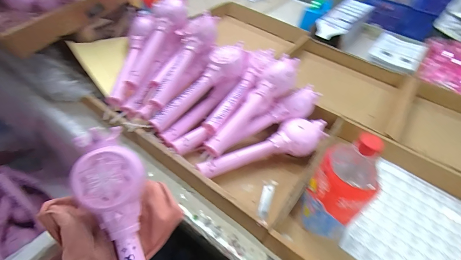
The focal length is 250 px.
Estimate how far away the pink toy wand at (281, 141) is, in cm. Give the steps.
Edges: (195, 166), (327, 135)
True size ≈ 29.7 cm
Size in the image = sqrt((327 - 195)^2 + (166 - 135)^2) = 136 px
Distance = focal length * true size / size in the image = 250 * 29.7 / 136 = 54.6 cm
